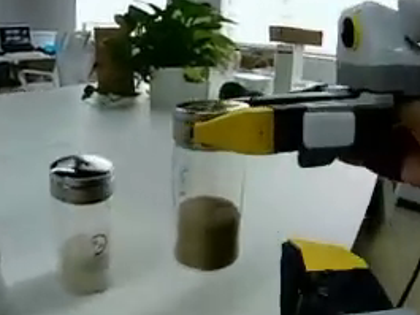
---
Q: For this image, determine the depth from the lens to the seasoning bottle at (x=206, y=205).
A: 0.220 m
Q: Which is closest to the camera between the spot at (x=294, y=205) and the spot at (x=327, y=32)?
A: the spot at (x=294, y=205)
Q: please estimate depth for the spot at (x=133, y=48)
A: 0.984 m
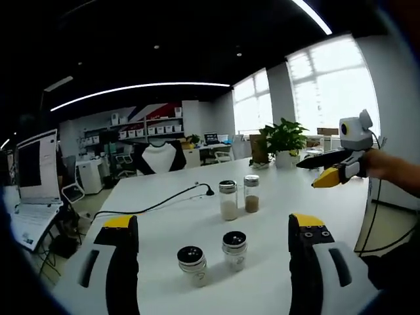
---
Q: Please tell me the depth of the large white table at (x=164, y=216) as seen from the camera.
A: 0.441 m
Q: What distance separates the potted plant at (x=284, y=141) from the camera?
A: 0.890 m
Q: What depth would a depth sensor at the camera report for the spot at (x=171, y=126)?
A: 4.876 m
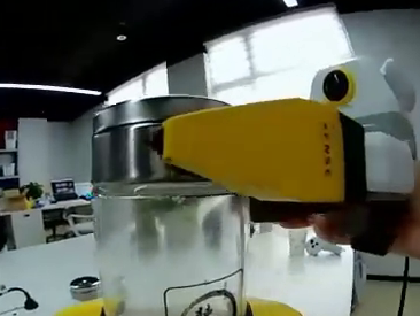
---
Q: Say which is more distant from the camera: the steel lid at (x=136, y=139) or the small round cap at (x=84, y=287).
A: the small round cap
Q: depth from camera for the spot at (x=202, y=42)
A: 2.850 m
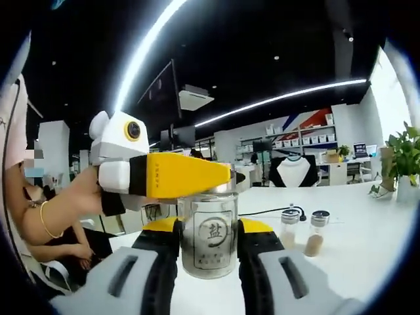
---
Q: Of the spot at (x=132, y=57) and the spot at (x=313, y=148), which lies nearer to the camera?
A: the spot at (x=132, y=57)
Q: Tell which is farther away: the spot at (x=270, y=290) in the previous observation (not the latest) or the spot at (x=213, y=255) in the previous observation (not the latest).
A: the spot at (x=270, y=290) in the previous observation (not the latest)
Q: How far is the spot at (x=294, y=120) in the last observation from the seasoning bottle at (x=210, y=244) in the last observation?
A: 5.637 m
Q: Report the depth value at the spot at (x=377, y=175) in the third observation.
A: 0.067 m
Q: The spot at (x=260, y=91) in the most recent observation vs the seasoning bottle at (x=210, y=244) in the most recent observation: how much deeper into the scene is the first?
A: 3.371 m
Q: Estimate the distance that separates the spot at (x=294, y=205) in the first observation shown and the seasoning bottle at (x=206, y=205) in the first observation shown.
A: 0.308 m
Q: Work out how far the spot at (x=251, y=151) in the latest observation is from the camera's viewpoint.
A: 5.543 m
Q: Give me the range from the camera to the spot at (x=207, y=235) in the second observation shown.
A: 0.340 m
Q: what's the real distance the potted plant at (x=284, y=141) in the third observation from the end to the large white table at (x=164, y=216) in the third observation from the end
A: 0.875 m
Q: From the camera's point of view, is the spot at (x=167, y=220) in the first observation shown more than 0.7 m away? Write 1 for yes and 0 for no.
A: 0
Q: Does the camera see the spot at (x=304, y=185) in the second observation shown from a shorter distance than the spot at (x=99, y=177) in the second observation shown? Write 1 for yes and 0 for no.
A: 1
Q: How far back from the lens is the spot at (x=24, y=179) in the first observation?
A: 0.466 m
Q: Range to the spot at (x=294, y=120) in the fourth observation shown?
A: 4.420 m
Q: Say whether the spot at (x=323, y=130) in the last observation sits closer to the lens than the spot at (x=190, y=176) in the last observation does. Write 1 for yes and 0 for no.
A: 0
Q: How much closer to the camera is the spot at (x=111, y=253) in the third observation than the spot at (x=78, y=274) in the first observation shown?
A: 0.195 m
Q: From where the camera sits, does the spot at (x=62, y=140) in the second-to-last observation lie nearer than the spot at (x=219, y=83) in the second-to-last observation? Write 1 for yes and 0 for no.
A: 0
